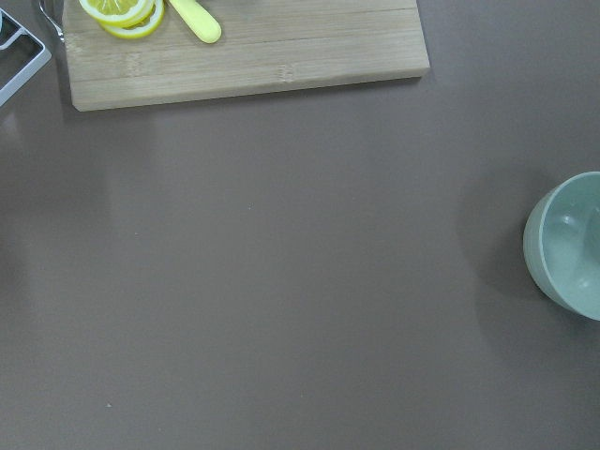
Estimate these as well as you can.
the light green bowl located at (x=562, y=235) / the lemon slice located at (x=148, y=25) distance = 43.8 cm
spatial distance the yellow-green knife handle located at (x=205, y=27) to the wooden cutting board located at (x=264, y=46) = 5.4 cm
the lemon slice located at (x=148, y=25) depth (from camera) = 37.3 cm
